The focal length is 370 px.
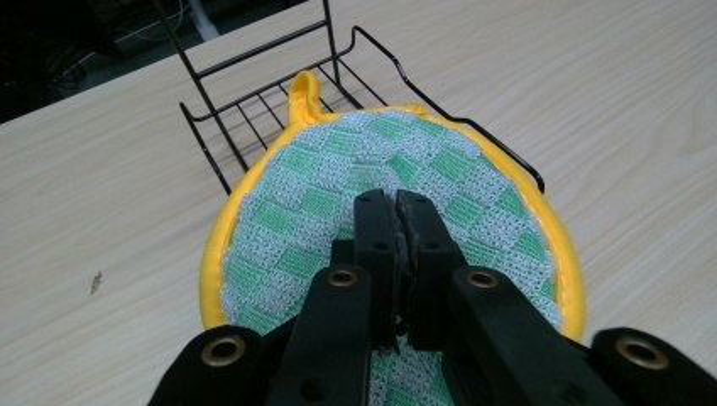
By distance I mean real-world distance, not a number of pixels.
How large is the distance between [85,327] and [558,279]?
0.263 m

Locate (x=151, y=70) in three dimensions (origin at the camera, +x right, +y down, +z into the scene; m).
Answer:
(-0.207, -0.133, 0.363)

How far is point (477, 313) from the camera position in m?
0.063

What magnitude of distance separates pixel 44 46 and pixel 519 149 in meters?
2.012

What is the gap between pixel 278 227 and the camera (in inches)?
4.98

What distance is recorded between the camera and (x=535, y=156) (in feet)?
0.869

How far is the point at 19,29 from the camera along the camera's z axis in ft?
4.883

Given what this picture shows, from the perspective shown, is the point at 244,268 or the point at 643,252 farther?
the point at 643,252

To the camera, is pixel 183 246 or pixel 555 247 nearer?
pixel 555 247

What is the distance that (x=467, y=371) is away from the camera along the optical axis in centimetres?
7.1

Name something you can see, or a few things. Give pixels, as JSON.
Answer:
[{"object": "green-and-yellow pot holder", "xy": [389, 195]}]

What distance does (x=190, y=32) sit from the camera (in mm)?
1557

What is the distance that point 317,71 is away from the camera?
0.335m

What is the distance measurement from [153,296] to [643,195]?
1.070ft

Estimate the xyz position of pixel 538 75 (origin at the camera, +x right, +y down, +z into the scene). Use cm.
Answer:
(15.3, -10.9, 31.0)

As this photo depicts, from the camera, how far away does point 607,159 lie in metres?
0.258

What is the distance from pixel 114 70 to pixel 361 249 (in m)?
1.759

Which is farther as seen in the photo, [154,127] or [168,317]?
[154,127]
